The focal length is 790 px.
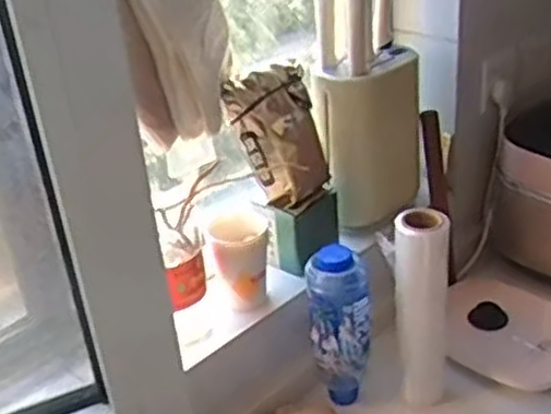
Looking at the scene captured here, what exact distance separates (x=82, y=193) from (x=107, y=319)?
0.393ft

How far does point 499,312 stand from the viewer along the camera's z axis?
1.062 meters

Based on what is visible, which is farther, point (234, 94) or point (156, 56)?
point (234, 94)

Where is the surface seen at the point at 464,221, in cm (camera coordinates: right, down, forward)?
(31.1, 2.3, 128.2)

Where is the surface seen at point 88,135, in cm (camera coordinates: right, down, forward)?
(-13.3, -5.1, 59.4)

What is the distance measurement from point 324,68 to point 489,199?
1.174 ft

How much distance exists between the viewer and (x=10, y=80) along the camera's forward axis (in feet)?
1.987

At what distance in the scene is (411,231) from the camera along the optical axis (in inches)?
33.75

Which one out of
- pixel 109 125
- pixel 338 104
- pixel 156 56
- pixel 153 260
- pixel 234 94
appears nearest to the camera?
pixel 109 125

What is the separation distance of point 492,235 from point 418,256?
1.433ft

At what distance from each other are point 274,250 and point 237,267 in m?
0.101

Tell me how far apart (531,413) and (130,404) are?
1.679ft

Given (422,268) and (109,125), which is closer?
(109,125)

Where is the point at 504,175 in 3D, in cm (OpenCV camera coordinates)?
(33.1, -4.7, 112.1)

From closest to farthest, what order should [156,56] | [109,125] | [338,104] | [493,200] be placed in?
[109,125]
[156,56]
[338,104]
[493,200]

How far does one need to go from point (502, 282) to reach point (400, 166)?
22.2 cm

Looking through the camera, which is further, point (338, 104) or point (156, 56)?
point (338, 104)

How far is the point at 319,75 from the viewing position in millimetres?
1025

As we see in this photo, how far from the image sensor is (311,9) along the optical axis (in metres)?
0.996

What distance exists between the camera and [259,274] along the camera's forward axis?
37.31 inches

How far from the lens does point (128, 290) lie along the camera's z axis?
67.1cm

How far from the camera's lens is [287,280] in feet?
3.241

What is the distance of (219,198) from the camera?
101.4cm
